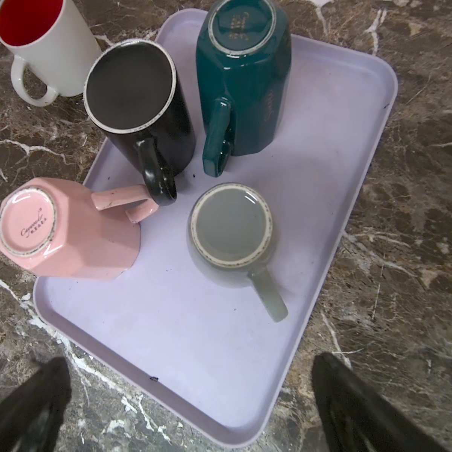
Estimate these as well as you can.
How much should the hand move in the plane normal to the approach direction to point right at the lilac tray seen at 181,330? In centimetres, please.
left: 0.9 centimetres; down: 11.8 centimetres

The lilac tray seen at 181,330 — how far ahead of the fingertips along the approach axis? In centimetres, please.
around 12.2 centimetres

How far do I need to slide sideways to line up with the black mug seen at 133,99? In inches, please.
left: 1.7 inches

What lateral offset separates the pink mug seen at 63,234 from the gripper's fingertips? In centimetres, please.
left: 8.8 centimetres

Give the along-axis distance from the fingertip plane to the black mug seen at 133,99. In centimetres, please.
around 15.9 centimetres

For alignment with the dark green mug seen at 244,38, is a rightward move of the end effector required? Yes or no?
yes

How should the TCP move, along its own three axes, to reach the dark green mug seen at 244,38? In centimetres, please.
right: 3.8 centimetres; up: 11.6 centimetres; forward: 14.5 centimetres

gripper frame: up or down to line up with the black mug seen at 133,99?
up

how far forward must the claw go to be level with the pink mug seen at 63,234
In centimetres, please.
around 9.3 centimetres

